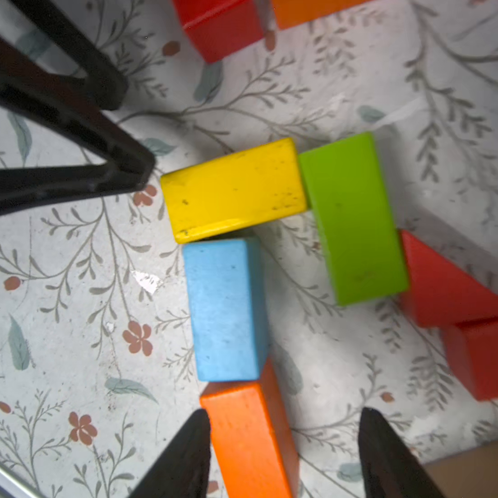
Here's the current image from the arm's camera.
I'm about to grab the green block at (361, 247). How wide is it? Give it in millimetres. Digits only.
29
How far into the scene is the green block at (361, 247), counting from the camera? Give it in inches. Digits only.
4.8
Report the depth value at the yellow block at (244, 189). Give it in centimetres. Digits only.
12.4
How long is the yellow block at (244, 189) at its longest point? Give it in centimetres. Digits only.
5.7
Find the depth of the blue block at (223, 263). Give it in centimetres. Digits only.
12.8
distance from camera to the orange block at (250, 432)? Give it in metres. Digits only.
0.133
